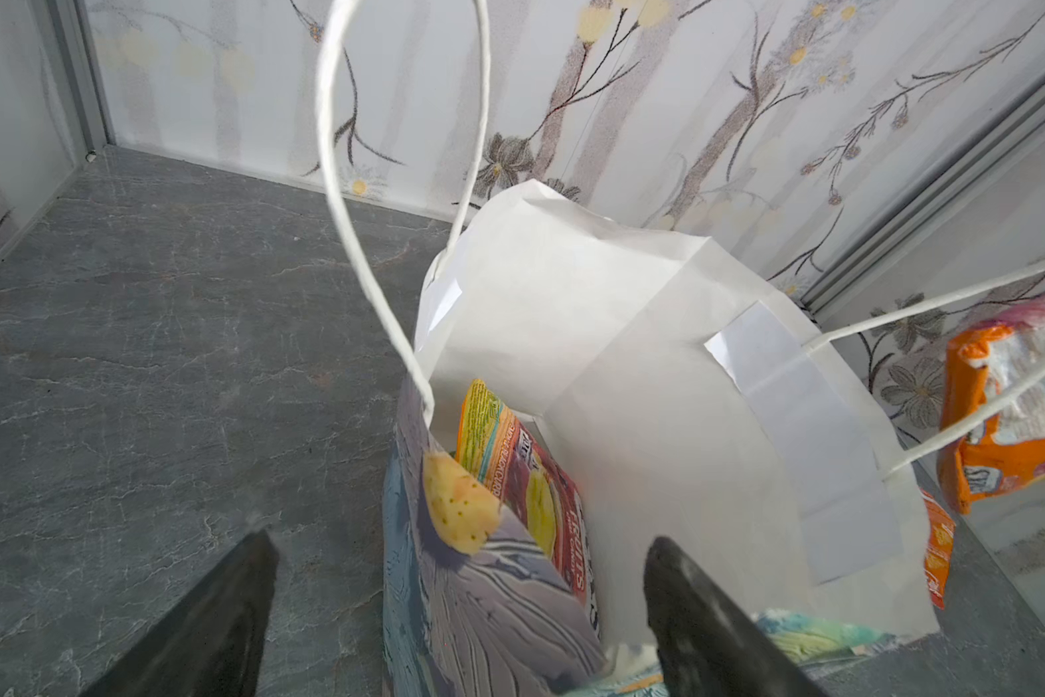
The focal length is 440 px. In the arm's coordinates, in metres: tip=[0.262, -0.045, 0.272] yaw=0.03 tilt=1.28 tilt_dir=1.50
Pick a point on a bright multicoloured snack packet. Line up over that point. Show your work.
Bright multicoloured snack packet: at (501, 455)
Going straight down, the gripper lands: below the picture
Error right in the picture ≈ 0.072 m
Error up in the picture ≈ 0.097 m
Picture right, in the arm's axes = (cos(yaw), sin(yaw)) = (cos(0.03), sin(0.03)) = (1.000, 0.030)
Picture up, in the arm's axes = (-sin(yaw), cos(yaw)) = (-0.030, 1.000)
Move = error right × picture right + error up × picture up = 0.072 × (1.000, 0.030) + 0.097 × (-0.030, 1.000) = (0.069, 0.099) m
Goal = tip + move = (0.262, -0.045) + (0.069, 0.099) = (0.331, 0.054) m
Length of the move = √(0.069² + 0.099²) = 0.121 m
Lined up before moving (within 0.02 m)? 0.121 ≥ 0.02, so no
